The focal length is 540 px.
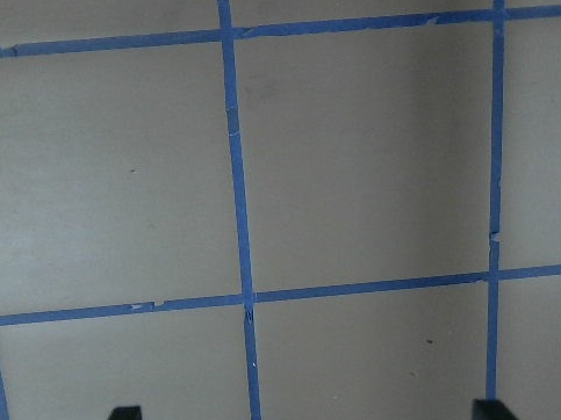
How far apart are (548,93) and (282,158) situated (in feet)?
0.815

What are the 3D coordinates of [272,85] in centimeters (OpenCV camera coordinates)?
(-0.7, -10.9, 47.2)

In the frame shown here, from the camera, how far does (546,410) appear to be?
0.560 metres

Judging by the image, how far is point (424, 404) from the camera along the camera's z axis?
54.7cm

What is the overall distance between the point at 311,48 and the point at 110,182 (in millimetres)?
213

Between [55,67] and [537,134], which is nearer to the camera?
[55,67]

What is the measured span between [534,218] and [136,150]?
37.7cm

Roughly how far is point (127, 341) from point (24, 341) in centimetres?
9.5

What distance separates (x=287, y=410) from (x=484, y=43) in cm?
39.3

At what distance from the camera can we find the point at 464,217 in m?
0.511

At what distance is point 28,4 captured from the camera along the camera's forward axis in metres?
0.443

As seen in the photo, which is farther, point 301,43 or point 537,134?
point 537,134

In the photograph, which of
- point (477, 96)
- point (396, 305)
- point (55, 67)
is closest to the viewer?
point (55, 67)

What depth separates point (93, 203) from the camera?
48.0 centimetres

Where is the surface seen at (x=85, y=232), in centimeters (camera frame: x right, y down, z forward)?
(-17.8, 2.1, 48.5)

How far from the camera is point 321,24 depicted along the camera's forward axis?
465 mm

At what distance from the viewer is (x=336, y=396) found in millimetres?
538

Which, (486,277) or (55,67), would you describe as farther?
(486,277)

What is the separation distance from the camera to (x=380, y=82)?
479 mm

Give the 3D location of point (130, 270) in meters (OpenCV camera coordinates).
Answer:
(-0.139, 0.057, 0.495)

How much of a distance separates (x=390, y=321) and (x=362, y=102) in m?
0.213

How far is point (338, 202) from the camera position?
498 millimetres

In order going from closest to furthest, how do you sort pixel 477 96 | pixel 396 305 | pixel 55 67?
pixel 55 67 < pixel 477 96 < pixel 396 305
